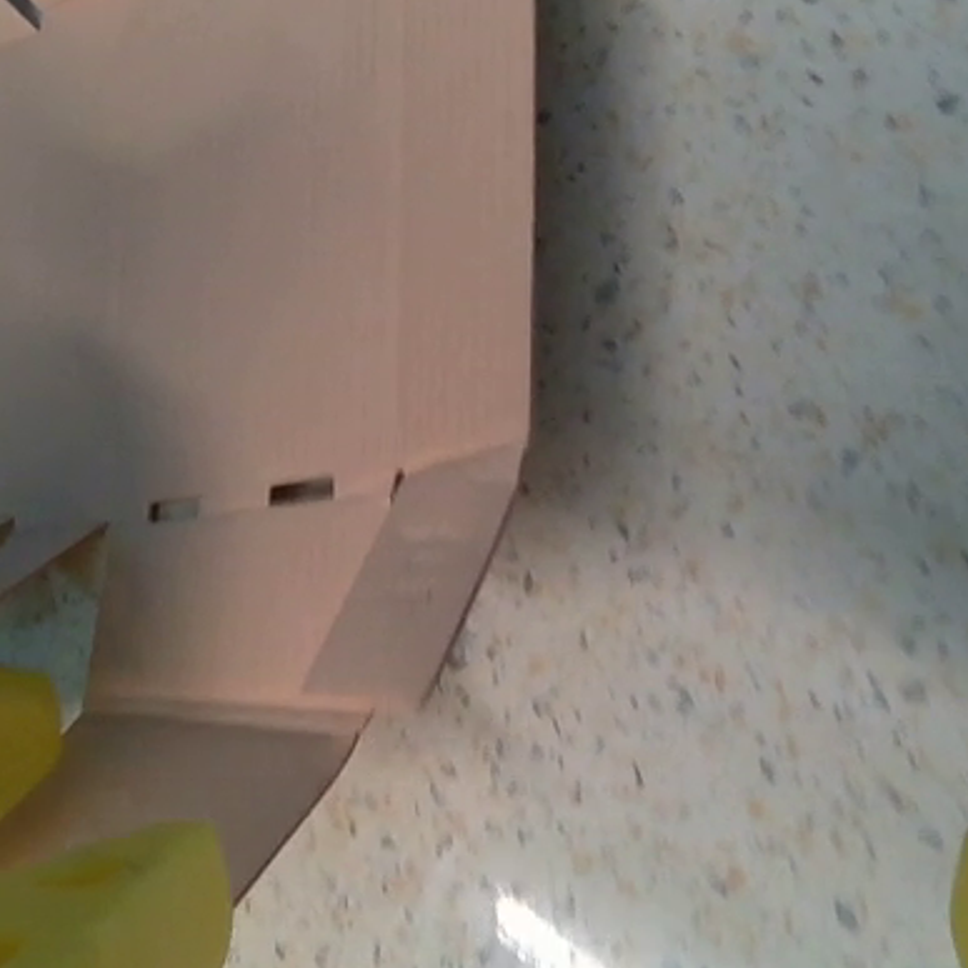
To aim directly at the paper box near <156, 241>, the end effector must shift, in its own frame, up.
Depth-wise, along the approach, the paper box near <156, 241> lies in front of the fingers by 17.5 cm.
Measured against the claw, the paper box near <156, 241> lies left.
